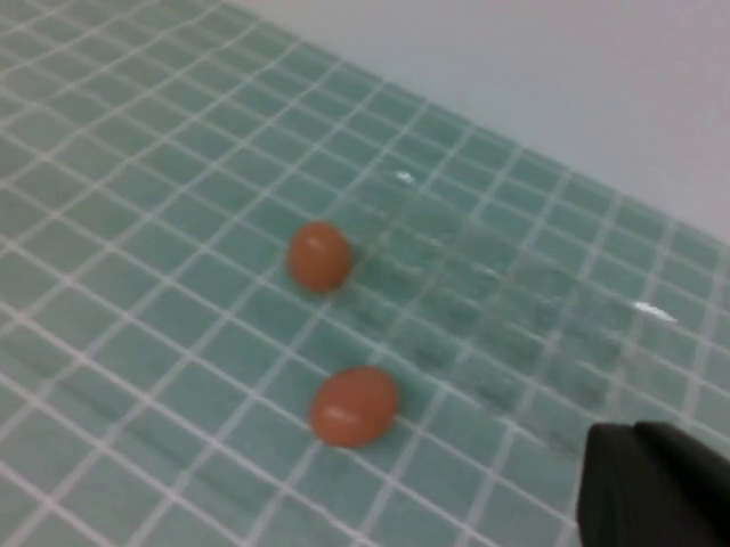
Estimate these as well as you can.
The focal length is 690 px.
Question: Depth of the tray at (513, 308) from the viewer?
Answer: 49.1 centimeters, roughly.

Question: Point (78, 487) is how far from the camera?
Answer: The camera is 37.5 centimeters from point (78, 487).

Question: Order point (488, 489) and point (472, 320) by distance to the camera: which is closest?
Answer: It's point (488, 489).

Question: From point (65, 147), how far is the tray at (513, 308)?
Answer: About 35.6 centimeters.

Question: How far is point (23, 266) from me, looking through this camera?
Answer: About 45.4 centimeters.

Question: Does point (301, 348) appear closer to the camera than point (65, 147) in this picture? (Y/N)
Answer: Y

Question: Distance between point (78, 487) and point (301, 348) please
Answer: 15.0 centimeters or so.

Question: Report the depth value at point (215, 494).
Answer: 38.2 centimeters.

